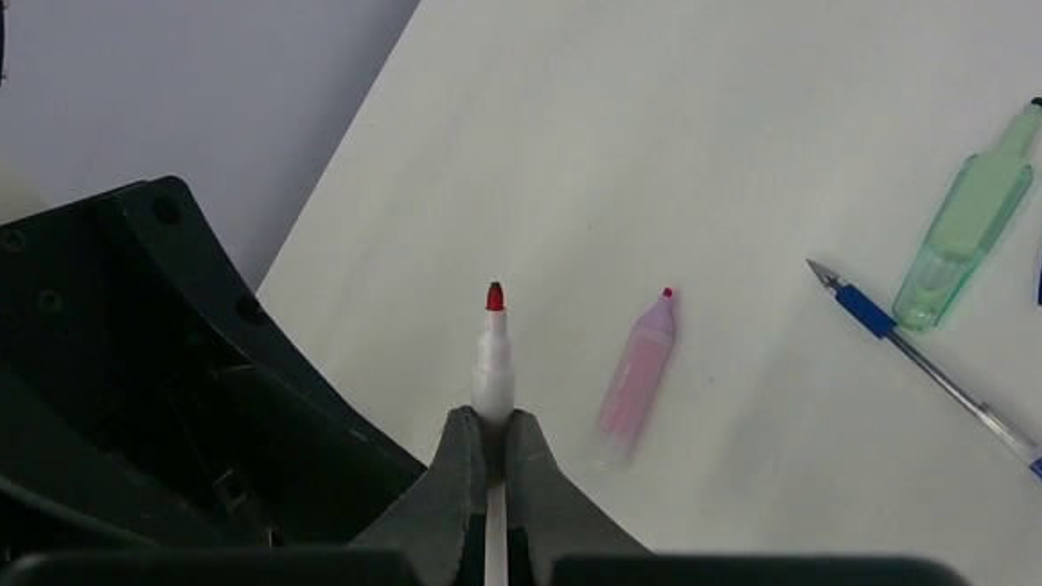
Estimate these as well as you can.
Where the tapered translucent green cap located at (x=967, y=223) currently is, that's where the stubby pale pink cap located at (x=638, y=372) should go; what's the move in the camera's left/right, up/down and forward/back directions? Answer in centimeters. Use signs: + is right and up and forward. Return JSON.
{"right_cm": 13.0, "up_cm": 6.9, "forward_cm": -7.4}

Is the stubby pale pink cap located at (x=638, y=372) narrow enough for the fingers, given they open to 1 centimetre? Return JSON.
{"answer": false}

